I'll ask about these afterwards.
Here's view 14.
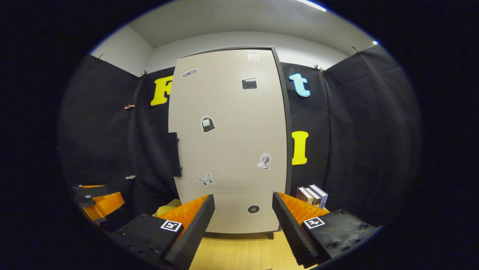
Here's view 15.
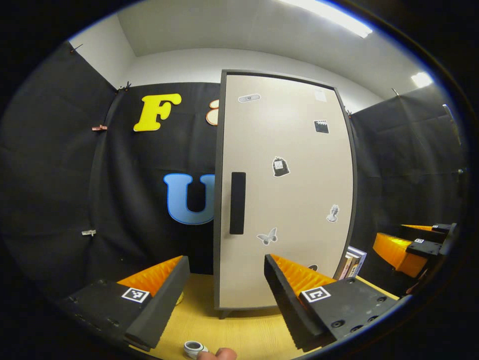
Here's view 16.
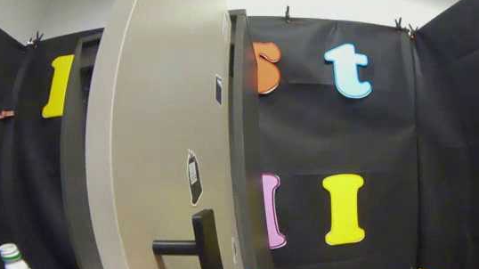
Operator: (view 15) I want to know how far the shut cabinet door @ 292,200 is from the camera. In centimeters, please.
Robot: ~35.9 cm
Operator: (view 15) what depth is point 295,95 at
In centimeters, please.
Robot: ~37.9 cm
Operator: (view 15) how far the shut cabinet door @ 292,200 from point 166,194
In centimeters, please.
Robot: ~65.3 cm
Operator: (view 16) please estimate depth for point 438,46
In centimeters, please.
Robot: ~98.2 cm
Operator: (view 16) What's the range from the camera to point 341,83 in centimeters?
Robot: ~115.7 cm
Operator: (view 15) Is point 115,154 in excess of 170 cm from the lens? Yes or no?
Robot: no
